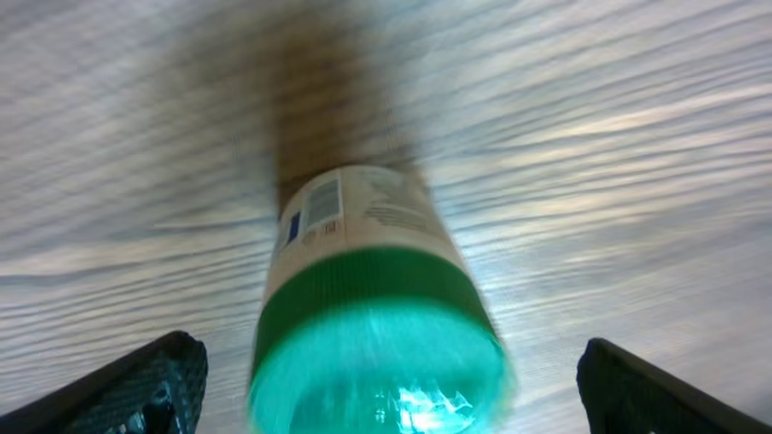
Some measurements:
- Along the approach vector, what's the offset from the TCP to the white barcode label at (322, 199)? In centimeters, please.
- Estimated 5cm.
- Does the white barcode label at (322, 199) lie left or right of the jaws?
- Left, I think.
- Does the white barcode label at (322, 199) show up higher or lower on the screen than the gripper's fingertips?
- In the photo, the white barcode label at (322, 199) appears higher than the gripper's fingertips.
